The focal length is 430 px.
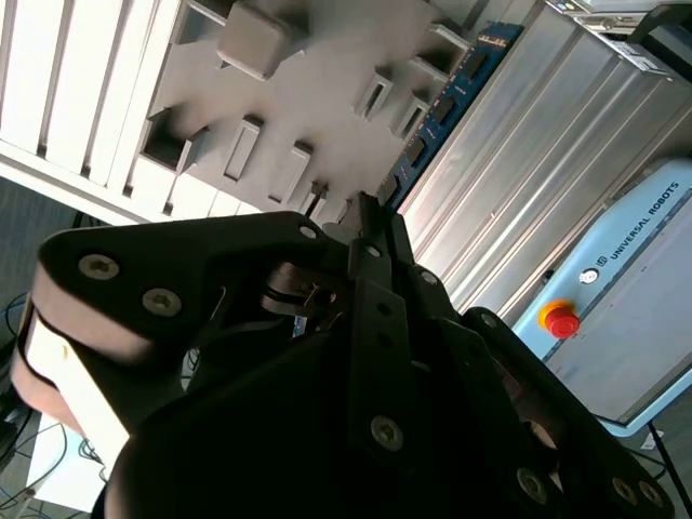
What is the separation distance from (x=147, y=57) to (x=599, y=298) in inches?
18.02

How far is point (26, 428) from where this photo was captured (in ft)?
5.619

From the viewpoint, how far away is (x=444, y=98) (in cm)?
15.4

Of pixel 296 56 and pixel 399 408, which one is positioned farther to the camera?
pixel 296 56

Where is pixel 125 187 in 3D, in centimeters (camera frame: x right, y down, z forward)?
(-20.7, -6.5, 40.3)

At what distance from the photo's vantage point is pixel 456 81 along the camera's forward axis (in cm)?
15.3

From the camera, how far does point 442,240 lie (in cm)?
42.2

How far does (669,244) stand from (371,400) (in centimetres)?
43.4

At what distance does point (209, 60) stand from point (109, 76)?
0.088 meters

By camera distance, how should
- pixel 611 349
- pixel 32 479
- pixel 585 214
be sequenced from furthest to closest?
1. pixel 32 479
2. pixel 611 349
3. pixel 585 214

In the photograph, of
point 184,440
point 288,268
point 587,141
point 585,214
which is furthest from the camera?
point 585,214

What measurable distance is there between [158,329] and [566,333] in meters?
0.415

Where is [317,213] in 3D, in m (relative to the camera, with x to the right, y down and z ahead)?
(-0.024, -0.038, 0.383)

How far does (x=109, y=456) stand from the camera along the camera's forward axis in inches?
2.71

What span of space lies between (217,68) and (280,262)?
0.946ft

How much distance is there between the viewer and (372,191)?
39.2cm

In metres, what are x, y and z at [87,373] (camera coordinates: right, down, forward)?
(-0.042, 0.019, 0.069)

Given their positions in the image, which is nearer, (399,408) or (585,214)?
(399,408)

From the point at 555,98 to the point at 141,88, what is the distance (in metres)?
0.345

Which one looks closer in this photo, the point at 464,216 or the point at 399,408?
the point at 399,408

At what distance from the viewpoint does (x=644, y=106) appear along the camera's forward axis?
1.170 ft

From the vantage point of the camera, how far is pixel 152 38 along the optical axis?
1.097 ft

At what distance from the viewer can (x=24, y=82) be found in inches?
13.95
